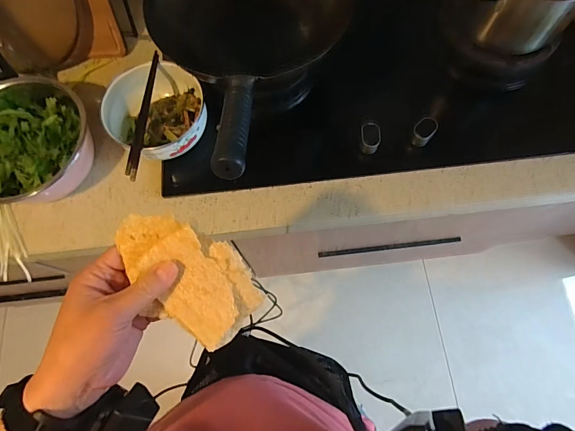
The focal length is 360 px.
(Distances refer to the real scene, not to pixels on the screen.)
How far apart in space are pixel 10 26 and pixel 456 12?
32.05 inches

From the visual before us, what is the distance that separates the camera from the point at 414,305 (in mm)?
1325

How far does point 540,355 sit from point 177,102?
1.398m

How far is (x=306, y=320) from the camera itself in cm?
135.1

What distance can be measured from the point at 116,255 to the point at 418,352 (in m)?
1.224

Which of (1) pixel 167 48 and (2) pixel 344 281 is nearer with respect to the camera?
(1) pixel 167 48

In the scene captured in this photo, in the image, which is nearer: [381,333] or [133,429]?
[133,429]

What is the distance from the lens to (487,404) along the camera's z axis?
121.7 cm

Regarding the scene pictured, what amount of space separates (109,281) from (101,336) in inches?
1.73

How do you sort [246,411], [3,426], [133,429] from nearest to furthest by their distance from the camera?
[3,426]
[133,429]
[246,411]

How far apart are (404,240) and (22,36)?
3.075 feet

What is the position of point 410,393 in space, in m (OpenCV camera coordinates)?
(0.419, 0.607, 1.240)

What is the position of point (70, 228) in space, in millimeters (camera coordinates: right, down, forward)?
(-382, 22, 642)

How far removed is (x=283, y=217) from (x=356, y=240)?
0.358m

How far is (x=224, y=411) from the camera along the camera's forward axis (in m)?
0.351

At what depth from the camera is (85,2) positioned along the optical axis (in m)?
0.661

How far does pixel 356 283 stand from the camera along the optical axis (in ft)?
4.367

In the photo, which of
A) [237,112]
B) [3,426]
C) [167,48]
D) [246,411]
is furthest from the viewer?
[167,48]

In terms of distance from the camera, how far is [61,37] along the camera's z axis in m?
0.735

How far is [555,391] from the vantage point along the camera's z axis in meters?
1.220

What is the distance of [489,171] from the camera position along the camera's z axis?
65.8cm

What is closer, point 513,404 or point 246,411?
point 246,411

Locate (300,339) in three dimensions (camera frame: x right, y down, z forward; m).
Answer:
(0.048, 0.460, 1.347)
